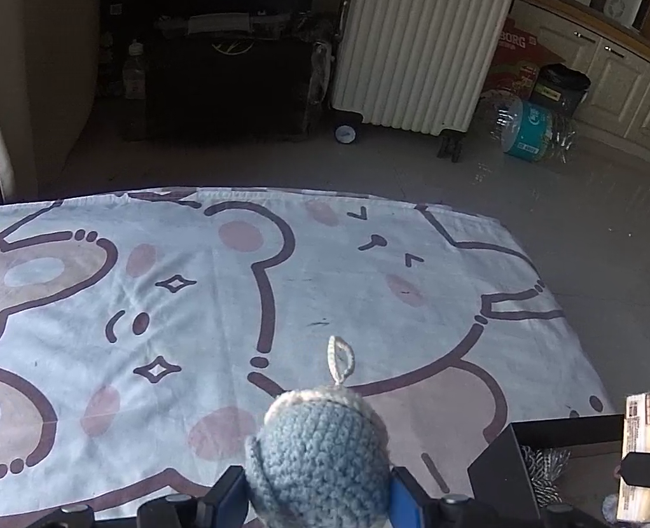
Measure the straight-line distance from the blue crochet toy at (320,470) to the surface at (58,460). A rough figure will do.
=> Going straight from the blue crochet toy at (320,470) to the surface at (58,460) covers 25 cm.
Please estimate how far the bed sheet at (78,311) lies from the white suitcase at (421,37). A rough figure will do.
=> The vector from the bed sheet at (78,311) to the white suitcase at (421,37) has a length of 92 cm.
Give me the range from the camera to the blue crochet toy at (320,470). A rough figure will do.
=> From where the picture was taken, the blue crochet toy at (320,470) is about 12 cm away.
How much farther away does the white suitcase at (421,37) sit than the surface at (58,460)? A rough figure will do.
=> Depth-wise, the white suitcase at (421,37) exceeds the surface at (58,460) by 70 cm.
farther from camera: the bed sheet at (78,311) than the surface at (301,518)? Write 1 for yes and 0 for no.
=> 1
